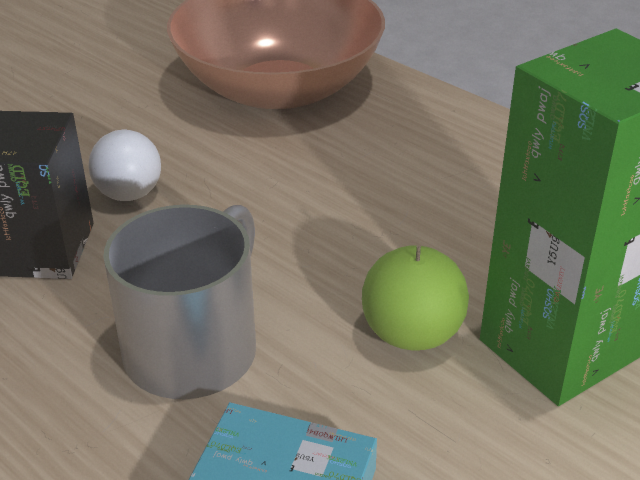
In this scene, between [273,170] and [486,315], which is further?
[273,170]

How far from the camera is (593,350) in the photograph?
22.11 inches

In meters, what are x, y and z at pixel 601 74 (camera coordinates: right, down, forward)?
(0.140, -0.083, 0.490)

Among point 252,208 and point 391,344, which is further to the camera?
point 252,208

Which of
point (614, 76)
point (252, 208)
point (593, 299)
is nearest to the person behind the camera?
point (614, 76)

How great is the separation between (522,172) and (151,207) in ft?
1.023

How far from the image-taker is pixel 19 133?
63.5 cm

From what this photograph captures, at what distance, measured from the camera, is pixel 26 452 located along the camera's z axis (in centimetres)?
54.9

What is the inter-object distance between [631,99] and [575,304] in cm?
11.7

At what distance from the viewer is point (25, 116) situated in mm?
652

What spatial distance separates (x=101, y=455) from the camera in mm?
547

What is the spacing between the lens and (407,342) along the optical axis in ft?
1.920

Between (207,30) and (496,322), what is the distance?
0.430 metres

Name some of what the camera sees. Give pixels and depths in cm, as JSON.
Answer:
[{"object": "box", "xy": [569, 219], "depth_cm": 50.6}, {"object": "ball", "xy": [124, 165], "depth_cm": 70.1}]

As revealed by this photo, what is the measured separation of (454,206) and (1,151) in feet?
1.056

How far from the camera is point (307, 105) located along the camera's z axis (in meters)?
0.846

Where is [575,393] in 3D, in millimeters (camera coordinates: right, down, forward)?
(150, 90, 577)

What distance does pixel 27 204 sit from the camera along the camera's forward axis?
62.8cm
